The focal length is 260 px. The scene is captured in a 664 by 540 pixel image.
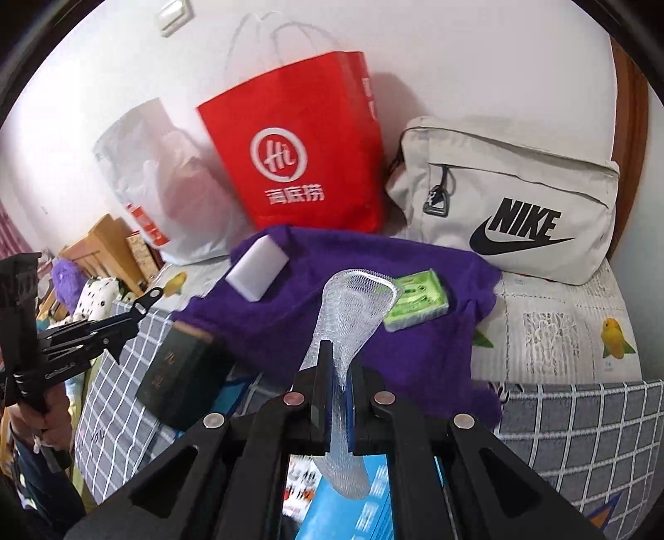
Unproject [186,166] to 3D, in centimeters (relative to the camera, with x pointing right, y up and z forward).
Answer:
(-26.3, 20.2, 35.6)

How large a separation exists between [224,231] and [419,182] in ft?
1.10

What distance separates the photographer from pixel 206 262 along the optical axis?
46.2 centimetres

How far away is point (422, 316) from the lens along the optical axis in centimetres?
25.8

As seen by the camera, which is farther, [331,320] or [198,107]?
[198,107]

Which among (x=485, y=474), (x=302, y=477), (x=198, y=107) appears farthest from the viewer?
(x=198, y=107)

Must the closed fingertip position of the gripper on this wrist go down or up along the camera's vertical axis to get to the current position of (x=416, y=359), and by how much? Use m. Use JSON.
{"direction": "down", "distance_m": 0.041}

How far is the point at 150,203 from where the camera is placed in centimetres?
32.0

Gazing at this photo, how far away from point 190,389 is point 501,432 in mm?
314

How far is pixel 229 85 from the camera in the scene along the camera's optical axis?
33.4cm

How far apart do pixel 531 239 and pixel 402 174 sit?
0.19m

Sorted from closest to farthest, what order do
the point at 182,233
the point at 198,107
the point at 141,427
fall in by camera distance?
the point at 141,427, the point at 198,107, the point at 182,233

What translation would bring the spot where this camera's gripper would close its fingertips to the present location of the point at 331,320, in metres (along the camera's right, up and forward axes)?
(-0.004, 0.016, 0.005)

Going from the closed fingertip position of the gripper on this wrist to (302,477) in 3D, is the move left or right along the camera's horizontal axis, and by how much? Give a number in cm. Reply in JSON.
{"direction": "left", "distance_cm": 3.3}

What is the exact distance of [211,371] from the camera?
255 millimetres

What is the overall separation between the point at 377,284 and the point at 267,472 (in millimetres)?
107

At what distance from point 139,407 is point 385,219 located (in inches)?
19.04

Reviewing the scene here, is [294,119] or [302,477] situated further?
[294,119]

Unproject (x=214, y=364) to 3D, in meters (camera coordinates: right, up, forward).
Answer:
(-0.141, -0.094, 0.259)

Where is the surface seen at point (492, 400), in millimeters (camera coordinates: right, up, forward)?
(138, -105, 179)

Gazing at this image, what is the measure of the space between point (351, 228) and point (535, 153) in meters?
0.28

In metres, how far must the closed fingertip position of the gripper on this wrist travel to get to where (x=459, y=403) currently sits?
0.12

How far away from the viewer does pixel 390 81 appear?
0.30m

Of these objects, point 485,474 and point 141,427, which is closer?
point 485,474

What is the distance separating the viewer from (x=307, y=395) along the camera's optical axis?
0.284 ft

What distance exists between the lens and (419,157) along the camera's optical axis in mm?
284

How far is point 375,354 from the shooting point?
0.26 metres
